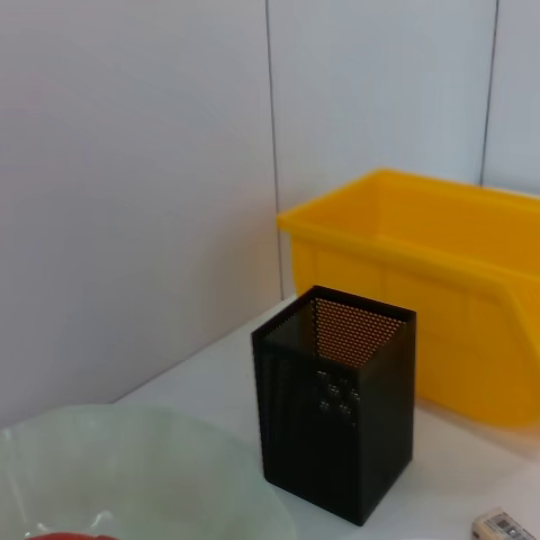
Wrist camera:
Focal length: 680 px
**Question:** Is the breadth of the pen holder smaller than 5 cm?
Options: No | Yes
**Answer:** No

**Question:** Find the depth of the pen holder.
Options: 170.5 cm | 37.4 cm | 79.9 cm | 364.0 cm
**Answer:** 37.4 cm

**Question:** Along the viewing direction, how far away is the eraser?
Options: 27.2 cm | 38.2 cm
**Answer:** 38.2 cm

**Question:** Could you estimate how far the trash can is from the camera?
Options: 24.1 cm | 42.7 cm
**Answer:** 42.7 cm

